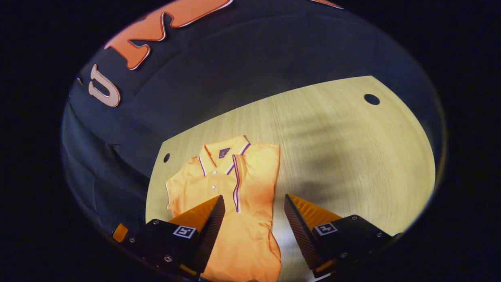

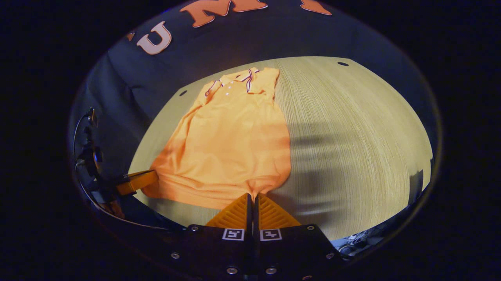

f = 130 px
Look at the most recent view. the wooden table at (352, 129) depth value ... 17 centimeters.
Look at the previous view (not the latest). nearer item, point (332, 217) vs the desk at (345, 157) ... Point (332, 217).
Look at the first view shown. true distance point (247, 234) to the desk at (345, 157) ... 26 centimeters.
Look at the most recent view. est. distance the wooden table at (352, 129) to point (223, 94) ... 36 centimeters.
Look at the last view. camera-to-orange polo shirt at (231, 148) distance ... 23 centimeters.
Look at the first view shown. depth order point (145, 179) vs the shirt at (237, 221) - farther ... Point (145, 179).
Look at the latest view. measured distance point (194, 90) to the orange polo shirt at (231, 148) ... 48 centimeters.
